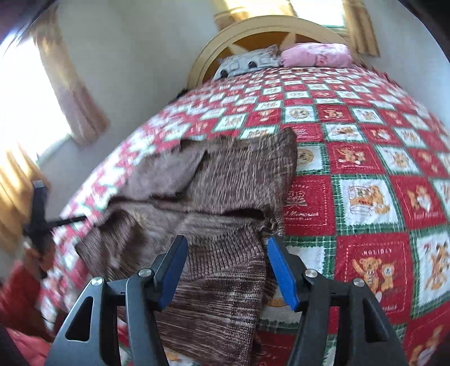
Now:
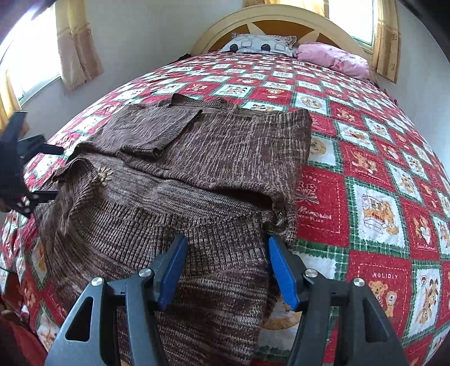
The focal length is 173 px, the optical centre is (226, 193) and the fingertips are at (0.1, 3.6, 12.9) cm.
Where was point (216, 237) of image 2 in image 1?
[228, 246]
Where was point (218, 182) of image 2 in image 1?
[226, 207]
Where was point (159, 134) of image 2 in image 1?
[177, 179]
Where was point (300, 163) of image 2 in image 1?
[287, 177]
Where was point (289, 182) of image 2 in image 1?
[276, 195]
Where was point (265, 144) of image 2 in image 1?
[258, 168]
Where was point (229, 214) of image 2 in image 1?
[235, 228]
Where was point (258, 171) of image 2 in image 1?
[254, 192]
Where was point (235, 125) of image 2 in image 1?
[235, 157]
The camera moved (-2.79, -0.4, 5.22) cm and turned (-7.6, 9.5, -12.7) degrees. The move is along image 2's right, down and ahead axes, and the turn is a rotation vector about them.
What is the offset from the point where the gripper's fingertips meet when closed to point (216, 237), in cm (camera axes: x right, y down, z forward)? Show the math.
Match in image 1: (228, 246)
Lens distortion: small
Without the rotation = (228, 246) rotated by (7.6, -9.5, 12.7) degrees = (191, 219)
Disparity in x = 191 - 216 = -25 px
Pixels from centre = 191 - 226 = -35 px
Depth = (focal length · move right - pixels from centre · move ahead) / disparity = (173 · (-2.79) - (-35) · 5.22) / (-25) = (-482.67 - (-182.7)) / (-25) = -299.97 / (-25) = 12.0 cm
Right of the camera = (x - centre x) · depth / focal length = (216 - 226) · 12.0 / 173 = -0.7 cm
Down from the camera = (y - centre y) · depth / focal length = (237 - 193) · 12.0 / 173 = 3.1 cm
From the fingertips = (right, down, depth) - fingertips = (-0.7, 3.1, 12.0) - (0.1, 3.6, 12.9) = (-0.8, -0.5, -0.9) cm
Would closing now pinch that exact spot? yes
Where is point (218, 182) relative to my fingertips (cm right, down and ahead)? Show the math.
Match in image 1: (226, 207)
Lens distortion: small
Without the rotation = (226, 207) rotated by (7.6, -9.5, 12.7) degrees = (197, 181)
Disparity in x = 197 - 218 = -21 px
Pixels from centre = 197 - 226 = -29 px
Depth = (focal length · move right - pixels from centre · move ahead) / disparity = (173 · (-2.79) - (-29) · 5.22) / (-21) = (-482.67 - (-151.38)) / (-21) = -331.29 / (-21) = 15.8 cm
Right of the camera = (x - centre x) · depth / focal length = (218 - 226) · 15.8 / 173 = -0.7 cm
Down from the camera = (y - centre y) · depth / focal length = (182 - 193) · 15.8 / 173 = -1.0 cm
From the fingertips = (right, down, depth) - fingertips = (-0.7, -1.0, 15.8) - (0.1, 3.6, 12.9) = (-0.8, -4.6, 2.9) cm
Would closing now pinch that exact spot? no
